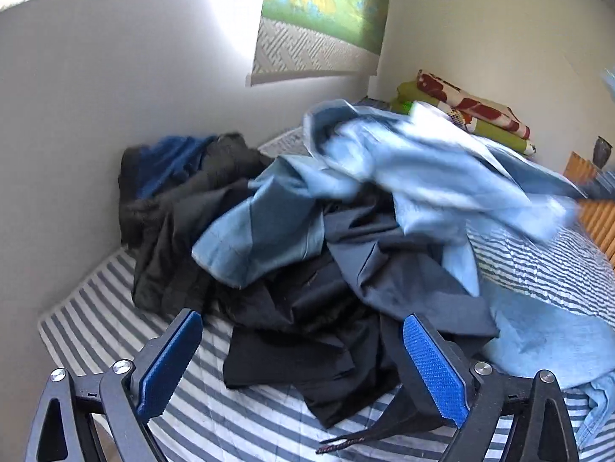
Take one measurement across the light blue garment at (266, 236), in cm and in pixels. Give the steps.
Actual span ≈ 16.3 cm
Endpoints: (224, 283), (329, 168)
Apparent span = sqrt((329 - 224)^2 + (283 - 168)^2) = 156 px
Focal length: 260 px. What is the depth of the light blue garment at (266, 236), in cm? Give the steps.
Depth = focal length * actual span / apparent span = 260 * 16.3 / 156 = 27.2 cm
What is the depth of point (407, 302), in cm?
20.5
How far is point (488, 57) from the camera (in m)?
1.057
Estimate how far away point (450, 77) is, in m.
1.284
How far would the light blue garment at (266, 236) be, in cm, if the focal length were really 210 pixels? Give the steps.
Depth = focal length * actual span / apparent span = 210 * 16.3 / 156 = 21.9 cm
